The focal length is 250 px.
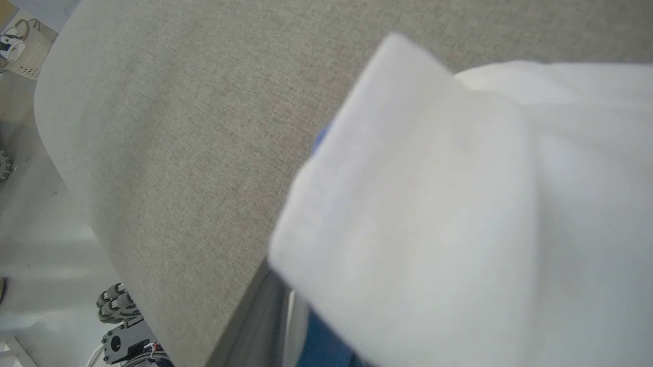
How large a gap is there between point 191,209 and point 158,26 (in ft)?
0.49

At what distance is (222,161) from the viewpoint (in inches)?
5.58

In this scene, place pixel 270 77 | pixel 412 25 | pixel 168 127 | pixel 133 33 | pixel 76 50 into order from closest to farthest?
pixel 412 25 < pixel 270 77 < pixel 168 127 < pixel 133 33 < pixel 76 50

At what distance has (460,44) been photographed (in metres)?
0.10

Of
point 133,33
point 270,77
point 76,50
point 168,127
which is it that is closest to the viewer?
point 270,77

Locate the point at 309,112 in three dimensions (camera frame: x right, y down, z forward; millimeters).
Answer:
(-7, -34, 123)

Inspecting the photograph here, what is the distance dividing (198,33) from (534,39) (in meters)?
0.19

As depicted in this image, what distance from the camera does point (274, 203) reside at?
12.5 centimetres

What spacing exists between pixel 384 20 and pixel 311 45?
1.49 inches

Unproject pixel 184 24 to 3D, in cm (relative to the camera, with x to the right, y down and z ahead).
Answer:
(-9.7, -11.2, 17.4)

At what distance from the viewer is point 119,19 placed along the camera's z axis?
0.22 metres

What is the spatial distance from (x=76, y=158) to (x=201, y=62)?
15.2 centimetres

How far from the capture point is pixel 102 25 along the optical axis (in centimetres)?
23.3

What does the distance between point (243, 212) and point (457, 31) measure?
13.1 centimetres

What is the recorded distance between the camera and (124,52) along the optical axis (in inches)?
7.98

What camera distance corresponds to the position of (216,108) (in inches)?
5.84

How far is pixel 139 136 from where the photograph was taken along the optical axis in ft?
0.57

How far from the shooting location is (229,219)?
13.4 cm

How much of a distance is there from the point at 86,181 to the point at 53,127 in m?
0.10

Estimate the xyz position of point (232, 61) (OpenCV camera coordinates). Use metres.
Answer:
(-0.054, -0.072, 0.148)

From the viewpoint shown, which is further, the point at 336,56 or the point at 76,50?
the point at 76,50

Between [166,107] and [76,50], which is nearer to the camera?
[166,107]
